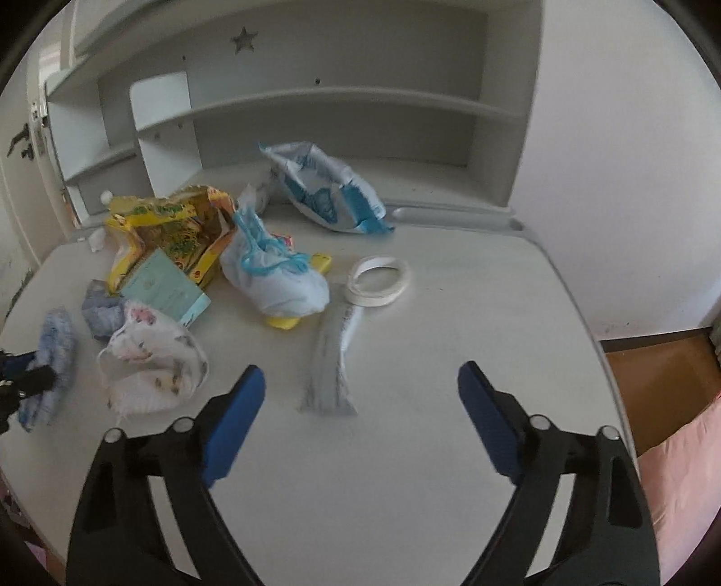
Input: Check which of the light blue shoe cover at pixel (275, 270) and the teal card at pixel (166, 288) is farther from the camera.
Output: the teal card
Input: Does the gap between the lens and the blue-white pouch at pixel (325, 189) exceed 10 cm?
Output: yes
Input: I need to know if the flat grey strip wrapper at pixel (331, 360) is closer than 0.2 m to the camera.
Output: yes
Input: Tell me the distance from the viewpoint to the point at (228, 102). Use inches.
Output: 8.9 in
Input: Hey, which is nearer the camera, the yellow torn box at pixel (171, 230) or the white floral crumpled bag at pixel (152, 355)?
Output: the white floral crumpled bag
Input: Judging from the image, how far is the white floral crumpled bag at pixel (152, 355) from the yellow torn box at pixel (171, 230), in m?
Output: 0.125 m
